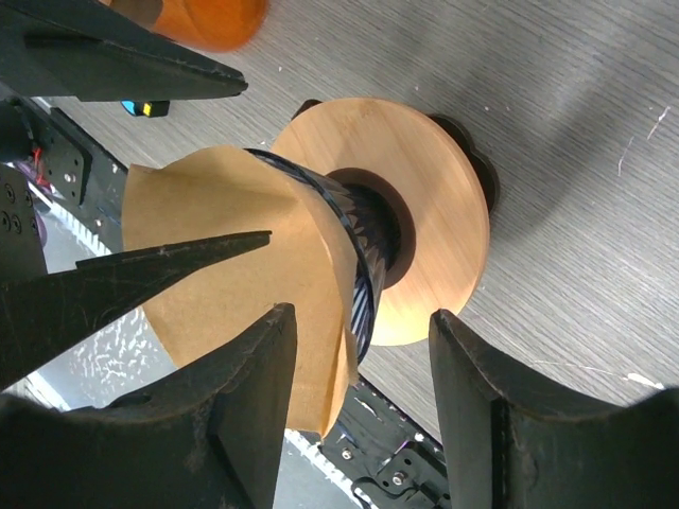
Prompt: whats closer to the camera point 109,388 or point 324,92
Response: point 324,92

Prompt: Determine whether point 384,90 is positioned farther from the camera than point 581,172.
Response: yep

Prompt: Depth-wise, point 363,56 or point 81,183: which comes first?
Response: point 363,56

